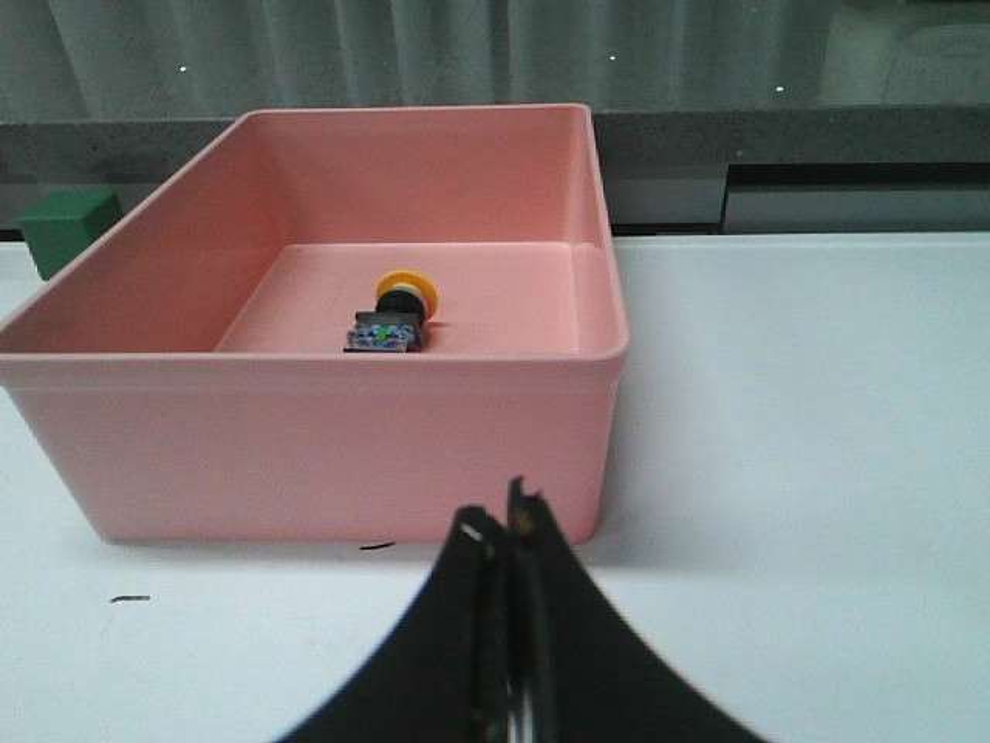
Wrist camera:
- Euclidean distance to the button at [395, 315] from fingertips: 0.316 meters
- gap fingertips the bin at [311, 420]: 0.180 meters
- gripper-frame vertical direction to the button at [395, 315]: down
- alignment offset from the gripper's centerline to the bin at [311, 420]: 0.070 meters to the left; 0.051 meters down
